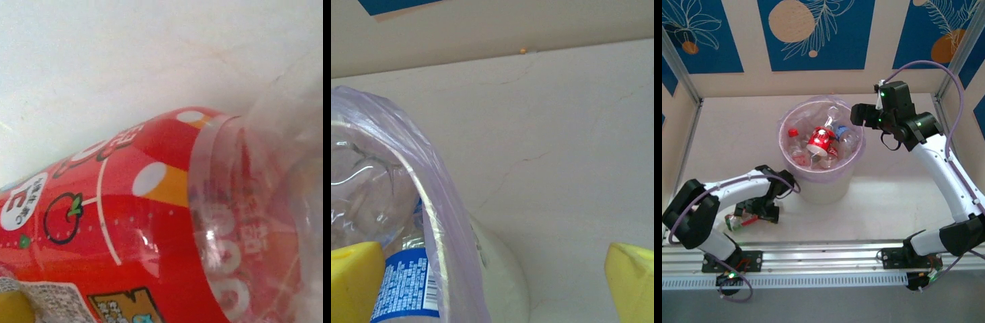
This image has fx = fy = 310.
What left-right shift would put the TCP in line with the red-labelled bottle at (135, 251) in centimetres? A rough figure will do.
left by 1cm
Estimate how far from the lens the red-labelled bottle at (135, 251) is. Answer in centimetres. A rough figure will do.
approximately 6cm
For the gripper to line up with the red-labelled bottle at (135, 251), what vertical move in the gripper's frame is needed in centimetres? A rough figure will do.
up by 3cm
